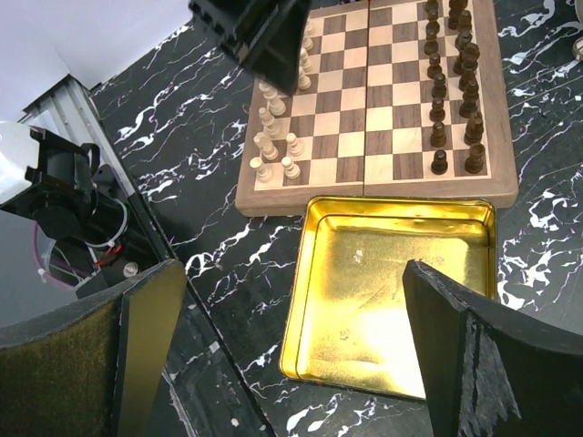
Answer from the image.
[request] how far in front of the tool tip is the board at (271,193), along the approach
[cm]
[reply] 21.9 cm
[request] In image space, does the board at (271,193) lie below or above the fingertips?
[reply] above
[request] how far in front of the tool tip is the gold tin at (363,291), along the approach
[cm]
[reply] 11.2 cm
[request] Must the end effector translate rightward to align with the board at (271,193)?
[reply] no
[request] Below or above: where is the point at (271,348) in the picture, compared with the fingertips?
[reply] below
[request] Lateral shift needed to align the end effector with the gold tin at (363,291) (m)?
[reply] right: 0.059 m
